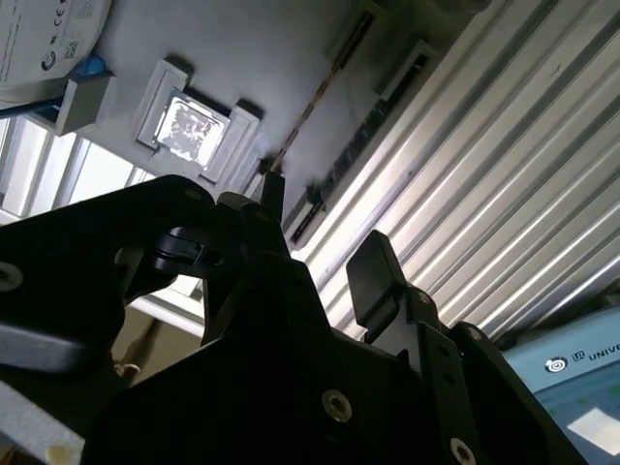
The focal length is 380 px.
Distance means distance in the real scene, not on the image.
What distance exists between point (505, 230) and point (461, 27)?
146 mm

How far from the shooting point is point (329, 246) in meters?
0.291

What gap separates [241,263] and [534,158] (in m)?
0.234

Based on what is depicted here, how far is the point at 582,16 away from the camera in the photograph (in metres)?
0.217

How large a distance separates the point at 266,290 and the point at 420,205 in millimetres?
208

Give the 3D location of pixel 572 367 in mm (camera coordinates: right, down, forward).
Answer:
(211, 109, 304)

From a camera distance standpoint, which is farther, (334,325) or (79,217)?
(334,325)

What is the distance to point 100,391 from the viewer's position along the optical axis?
6.2 cm

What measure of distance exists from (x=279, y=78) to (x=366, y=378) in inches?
7.59

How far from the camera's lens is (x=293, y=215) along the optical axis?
25.6 centimetres

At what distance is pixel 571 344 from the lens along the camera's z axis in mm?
295

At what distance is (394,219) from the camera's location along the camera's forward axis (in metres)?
0.279

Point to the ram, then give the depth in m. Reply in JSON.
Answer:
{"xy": [320, 87], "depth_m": 0.229}

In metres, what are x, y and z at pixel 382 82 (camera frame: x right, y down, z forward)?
(0.043, -0.089, 0.228)

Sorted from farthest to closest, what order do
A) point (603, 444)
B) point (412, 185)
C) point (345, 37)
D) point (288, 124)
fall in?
1. point (603, 444)
2. point (412, 185)
3. point (288, 124)
4. point (345, 37)

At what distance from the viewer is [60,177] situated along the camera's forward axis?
0.266 meters

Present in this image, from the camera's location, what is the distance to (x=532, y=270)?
11.79 inches

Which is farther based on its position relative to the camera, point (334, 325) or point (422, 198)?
point (334, 325)
